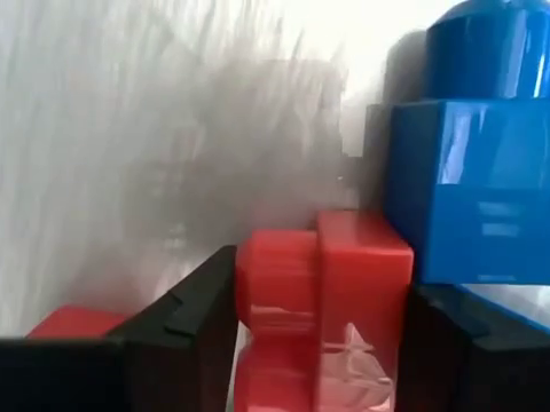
real distance the blue block @ <504, 188> to the red block @ <322, 291> (mm): 43
camera-to-blue block @ <504, 188> distance (mm): 77
greater camera distance (the surface at <257, 40>, the red block @ <322, 291>): surface at <257, 40>
